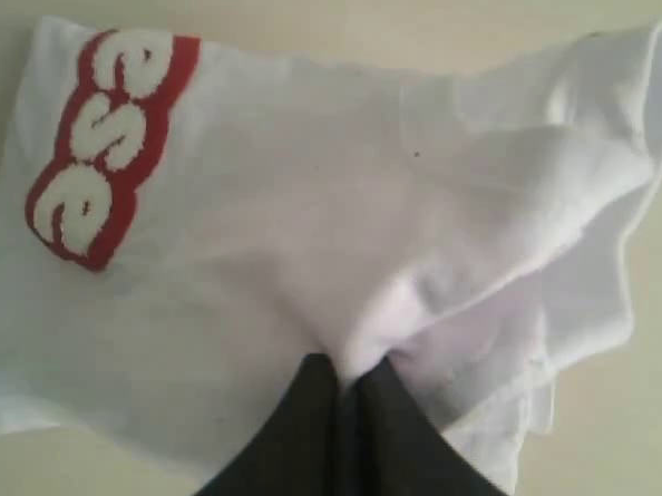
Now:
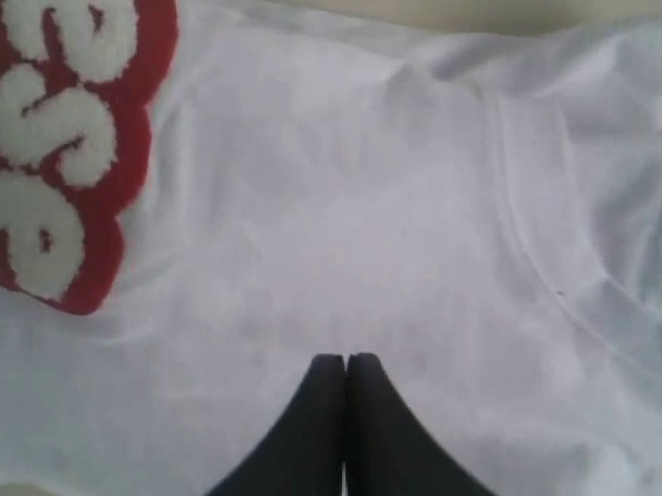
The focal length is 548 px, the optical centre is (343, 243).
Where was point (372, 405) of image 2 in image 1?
on the gripper
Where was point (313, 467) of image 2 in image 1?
on the gripper
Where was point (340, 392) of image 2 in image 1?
on the gripper
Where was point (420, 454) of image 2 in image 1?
on the gripper
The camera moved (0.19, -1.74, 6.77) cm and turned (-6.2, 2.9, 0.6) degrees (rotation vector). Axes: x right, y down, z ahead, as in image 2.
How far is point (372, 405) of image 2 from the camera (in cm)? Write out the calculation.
Match in image 1: it moves with the camera, so can't triangulate
Depth by eye ≈ 9.3 cm
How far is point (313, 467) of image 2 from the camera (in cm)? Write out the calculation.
Match in image 1: it moves with the camera, so can't triangulate
Depth by eye ≈ 7.5 cm
